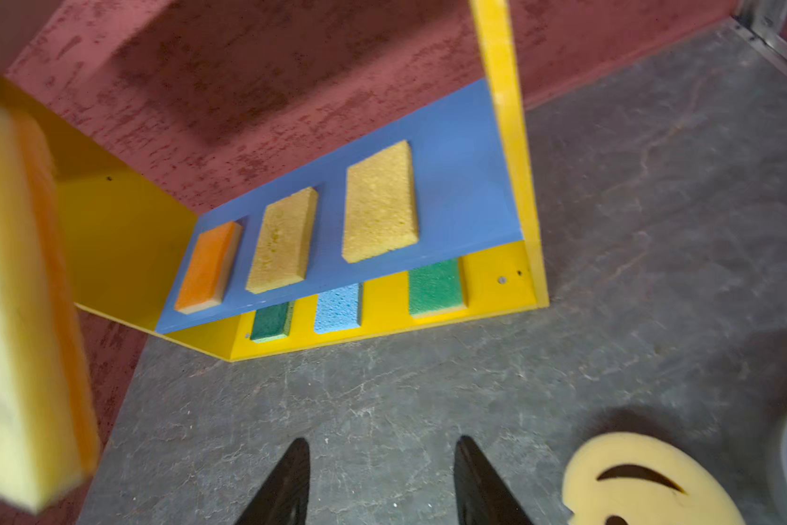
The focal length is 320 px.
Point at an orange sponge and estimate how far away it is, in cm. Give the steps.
Location: (205, 281)
Endpoints: (195, 312), (225, 224)
Size in the image = √((225 − 195)² + (312 − 224)²) = 93 px
Physical size ≈ 11.9 cm
Distance from the camera = focal length × physical size / size in the image = 320 × 11.9 / 93 = 40.9 cm
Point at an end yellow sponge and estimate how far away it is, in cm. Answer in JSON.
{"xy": [380, 209], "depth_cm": 31.1}
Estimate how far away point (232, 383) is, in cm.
53.5
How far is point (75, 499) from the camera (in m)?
0.617
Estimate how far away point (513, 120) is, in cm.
17.1
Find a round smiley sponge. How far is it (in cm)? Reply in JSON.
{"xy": [653, 511], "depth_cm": 22.3}
